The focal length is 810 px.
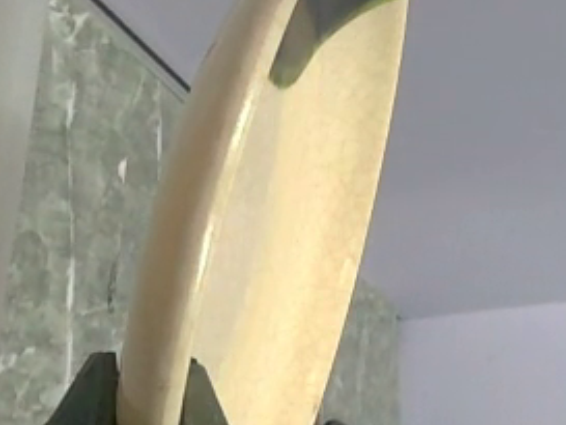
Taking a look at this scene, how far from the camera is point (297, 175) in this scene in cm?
20.8

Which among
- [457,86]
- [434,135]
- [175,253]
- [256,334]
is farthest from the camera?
[434,135]

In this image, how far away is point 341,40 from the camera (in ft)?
0.644

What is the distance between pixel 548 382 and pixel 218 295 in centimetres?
89.3

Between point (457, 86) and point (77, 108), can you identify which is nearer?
point (77, 108)

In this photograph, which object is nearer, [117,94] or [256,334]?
[256,334]

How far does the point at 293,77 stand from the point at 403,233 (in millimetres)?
701

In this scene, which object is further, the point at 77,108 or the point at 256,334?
the point at 77,108

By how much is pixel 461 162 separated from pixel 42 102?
0.401 m

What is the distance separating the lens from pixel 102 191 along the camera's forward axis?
505 mm

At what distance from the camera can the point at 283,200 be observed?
0.673 feet

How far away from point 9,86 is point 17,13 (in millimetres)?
28

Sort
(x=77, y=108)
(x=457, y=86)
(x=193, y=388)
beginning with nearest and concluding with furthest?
1. (x=193, y=388)
2. (x=77, y=108)
3. (x=457, y=86)

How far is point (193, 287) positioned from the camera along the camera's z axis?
0.098 m

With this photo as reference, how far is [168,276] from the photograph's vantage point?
9.8 centimetres

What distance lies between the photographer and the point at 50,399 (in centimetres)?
42.6

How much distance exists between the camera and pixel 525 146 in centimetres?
70.5

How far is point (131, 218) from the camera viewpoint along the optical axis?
1.735 ft

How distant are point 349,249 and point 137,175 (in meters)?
0.339

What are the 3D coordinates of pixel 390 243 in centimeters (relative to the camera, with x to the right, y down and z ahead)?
(11.4, 3.5, 89.5)

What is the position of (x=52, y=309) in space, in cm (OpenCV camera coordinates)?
(-12.9, 5.4, 44.1)

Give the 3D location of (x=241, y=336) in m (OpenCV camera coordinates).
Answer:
(-0.010, 0.030, 0.196)

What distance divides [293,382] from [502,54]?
433 mm
